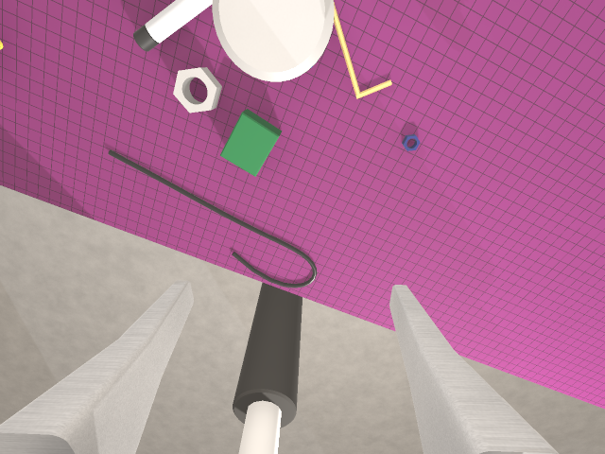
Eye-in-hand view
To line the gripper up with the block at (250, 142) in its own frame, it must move 0.029 m up.
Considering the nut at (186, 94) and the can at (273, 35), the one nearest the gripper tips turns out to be the can.
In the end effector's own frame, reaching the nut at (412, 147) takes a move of 0.098 m to the right, 0.021 m up and 0.177 m forward.
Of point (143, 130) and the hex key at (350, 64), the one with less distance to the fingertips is the hex key at (350, 64).
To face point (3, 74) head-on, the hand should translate 0.259 m to the left and 0.079 m up.
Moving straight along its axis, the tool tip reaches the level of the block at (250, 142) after 0.157 m.
